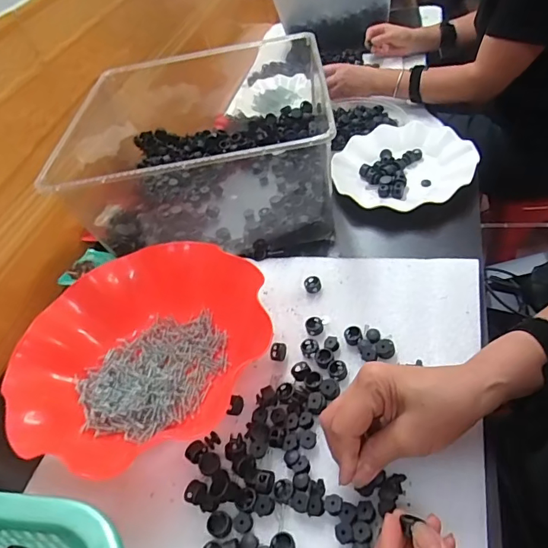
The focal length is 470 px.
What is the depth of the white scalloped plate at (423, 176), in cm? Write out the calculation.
Endpoints: (331, 177), (479, 155)
Real size ≈ 20.4 cm
Size in the image = √((479 - 331)² + (177 - 155)²) = 150 px
Distance = focal length · real size / size in the image = 470 · 20.4 / 150 = 63.9 cm
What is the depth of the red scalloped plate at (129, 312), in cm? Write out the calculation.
Endpoints: (5, 432), (266, 312)
Real size ≈ 26.9 cm
Size in the image = √((266 - 5)² + (432 - 312)²) = 287 px
Distance = focal length · real size / size in the image = 470 · 26.9 / 287 = 44.1 cm
